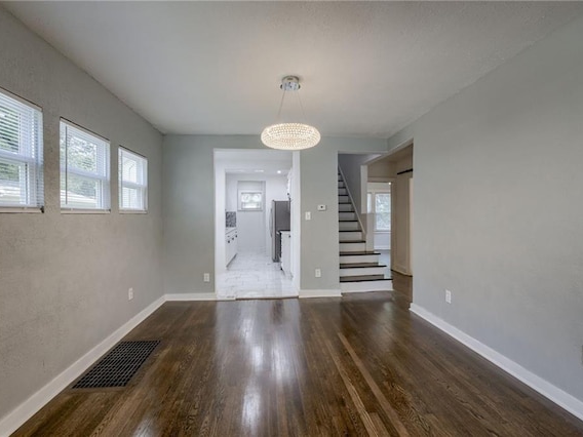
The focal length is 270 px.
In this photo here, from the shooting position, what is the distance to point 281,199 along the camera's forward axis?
27.7 ft

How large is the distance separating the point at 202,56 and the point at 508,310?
10.1 ft

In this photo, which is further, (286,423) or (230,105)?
(230,105)

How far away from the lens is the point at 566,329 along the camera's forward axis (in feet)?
5.66

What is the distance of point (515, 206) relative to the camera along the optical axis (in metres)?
2.07

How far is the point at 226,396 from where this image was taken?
1.82 meters

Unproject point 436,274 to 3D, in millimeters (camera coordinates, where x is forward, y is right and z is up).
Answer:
(3036, 1632, -628)

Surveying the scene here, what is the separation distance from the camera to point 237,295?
410 cm

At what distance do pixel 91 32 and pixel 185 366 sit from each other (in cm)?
249

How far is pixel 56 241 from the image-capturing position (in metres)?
1.91

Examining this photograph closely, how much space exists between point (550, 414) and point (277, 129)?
8.91 feet

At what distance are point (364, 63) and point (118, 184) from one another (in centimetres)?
260

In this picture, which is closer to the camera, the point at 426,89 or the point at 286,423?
the point at 286,423

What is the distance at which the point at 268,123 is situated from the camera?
3.46 metres

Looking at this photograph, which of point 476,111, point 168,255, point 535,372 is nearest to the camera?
point 535,372

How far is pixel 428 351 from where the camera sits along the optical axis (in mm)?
2438

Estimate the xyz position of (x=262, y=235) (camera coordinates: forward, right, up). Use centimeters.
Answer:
(876, -96, -55)

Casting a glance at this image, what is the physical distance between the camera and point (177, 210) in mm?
3919

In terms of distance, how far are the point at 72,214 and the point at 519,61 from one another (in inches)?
142

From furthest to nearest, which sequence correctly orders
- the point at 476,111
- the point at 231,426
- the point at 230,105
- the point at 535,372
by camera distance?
the point at 230,105 > the point at 476,111 > the point at 535,372 > the point at 231,426

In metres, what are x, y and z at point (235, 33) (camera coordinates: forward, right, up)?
(1.75, -0.37, 1.21)

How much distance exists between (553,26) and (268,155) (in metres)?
3.72

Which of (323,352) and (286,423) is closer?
(286,423)
